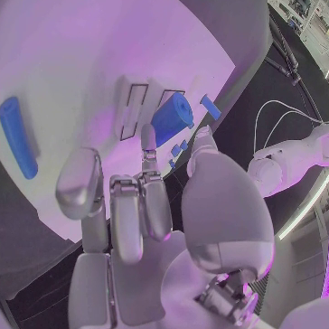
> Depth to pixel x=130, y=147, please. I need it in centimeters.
16.9 centimeters or so.
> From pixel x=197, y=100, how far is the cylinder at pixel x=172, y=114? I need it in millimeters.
Just about 120 millimeters.
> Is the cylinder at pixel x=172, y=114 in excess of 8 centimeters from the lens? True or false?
True.
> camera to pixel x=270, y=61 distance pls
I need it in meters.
Roughly 0.382 meters.
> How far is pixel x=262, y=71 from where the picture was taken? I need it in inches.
I'd estimate 16.9 inches.
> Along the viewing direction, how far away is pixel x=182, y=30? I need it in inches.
The depth is 3.4 inches.
